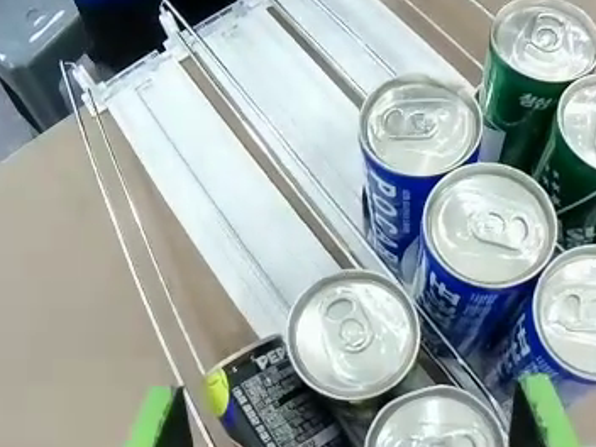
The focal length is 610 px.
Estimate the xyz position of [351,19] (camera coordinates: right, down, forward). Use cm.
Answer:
(3.9, -15.4, 44.3)

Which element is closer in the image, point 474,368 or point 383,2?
point 474,368

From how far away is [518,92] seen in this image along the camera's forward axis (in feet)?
0.84

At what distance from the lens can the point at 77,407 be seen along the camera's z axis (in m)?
0.36

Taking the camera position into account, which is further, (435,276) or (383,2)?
(383,2)

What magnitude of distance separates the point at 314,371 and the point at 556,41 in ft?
0.59

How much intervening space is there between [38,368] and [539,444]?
35.1 cm

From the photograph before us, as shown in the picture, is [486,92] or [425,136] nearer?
[425,136]

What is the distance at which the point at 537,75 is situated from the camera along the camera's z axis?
0.24 m

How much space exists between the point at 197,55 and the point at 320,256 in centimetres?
19.1

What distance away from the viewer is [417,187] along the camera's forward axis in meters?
0.24

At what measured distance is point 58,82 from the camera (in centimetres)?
123.0

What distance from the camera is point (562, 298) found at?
0.20 metres

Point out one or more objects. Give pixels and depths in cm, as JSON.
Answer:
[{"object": "lanes", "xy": [263, 95], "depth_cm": 42.6}, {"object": "toppled black can", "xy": [288, 442], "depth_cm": 27.6}]

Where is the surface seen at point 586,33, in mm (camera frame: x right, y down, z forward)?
(132, -88, 250)

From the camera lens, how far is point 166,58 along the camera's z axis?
0.46m

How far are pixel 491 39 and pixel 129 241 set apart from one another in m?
0.27

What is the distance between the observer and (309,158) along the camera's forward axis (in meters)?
0.40
